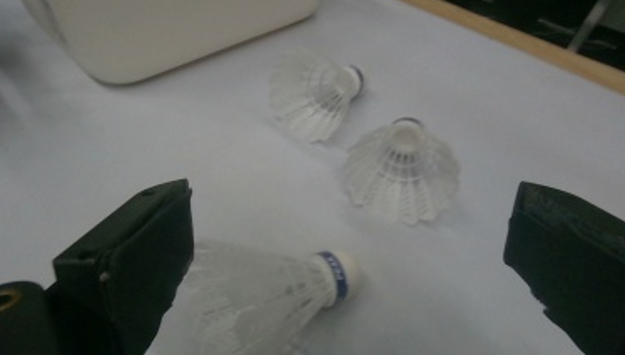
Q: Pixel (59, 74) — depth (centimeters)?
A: 29 cm
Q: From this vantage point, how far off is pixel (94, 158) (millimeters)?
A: 236 mm
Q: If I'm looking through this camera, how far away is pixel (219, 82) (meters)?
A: 0.30 m
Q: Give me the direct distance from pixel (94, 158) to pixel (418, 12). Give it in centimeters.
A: 37 cm
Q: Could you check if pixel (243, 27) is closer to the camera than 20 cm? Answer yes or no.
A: no
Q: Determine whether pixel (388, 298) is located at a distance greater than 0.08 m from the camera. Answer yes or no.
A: yes
